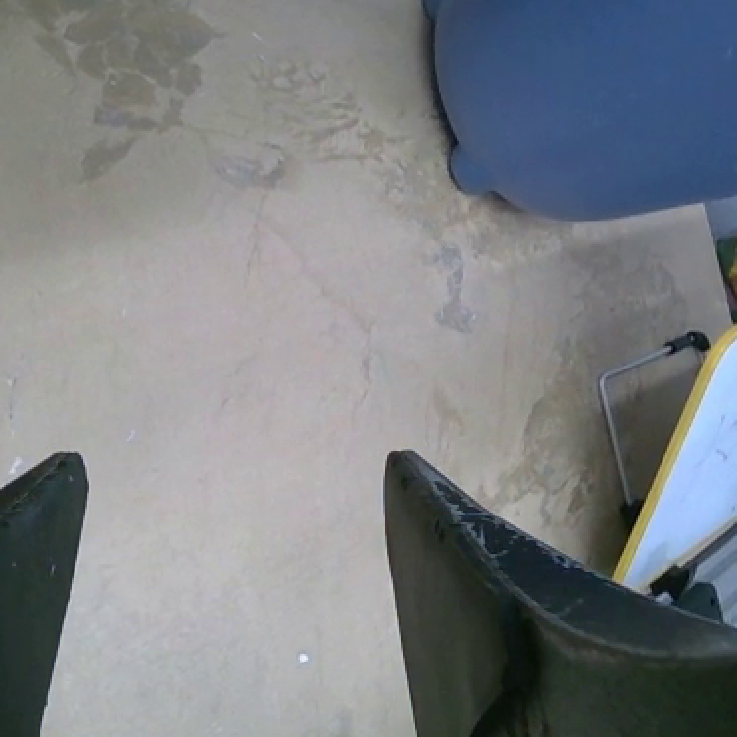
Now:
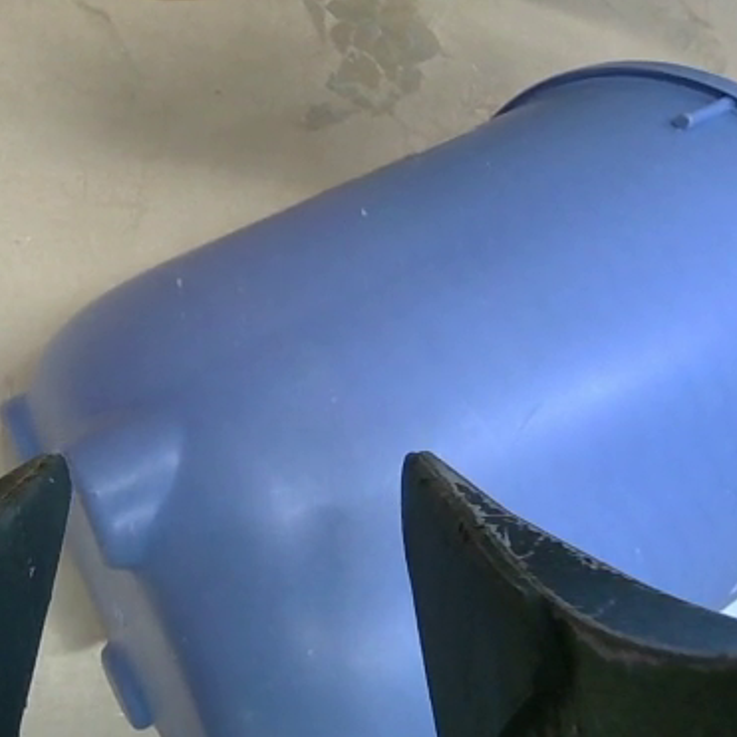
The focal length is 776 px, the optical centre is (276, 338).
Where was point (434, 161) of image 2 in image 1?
moved
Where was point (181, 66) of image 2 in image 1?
out of view
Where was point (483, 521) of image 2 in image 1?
on the gripper
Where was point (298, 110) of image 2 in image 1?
[72, 161]
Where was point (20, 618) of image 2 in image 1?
on the gripper
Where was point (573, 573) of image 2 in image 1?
on the gripper
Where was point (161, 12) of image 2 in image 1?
out of view
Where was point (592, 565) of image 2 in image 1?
on the gripper
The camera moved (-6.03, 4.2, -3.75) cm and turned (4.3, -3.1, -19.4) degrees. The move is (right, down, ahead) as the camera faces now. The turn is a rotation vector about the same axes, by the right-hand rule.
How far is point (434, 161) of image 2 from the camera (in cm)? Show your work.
Match in image 1: it moved, so can't triangulate
Depth ≈ 27.2 cm
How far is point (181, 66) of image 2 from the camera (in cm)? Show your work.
Match in image 1: out of view, so can't triangulate
Depth ≈ 37.7 cm
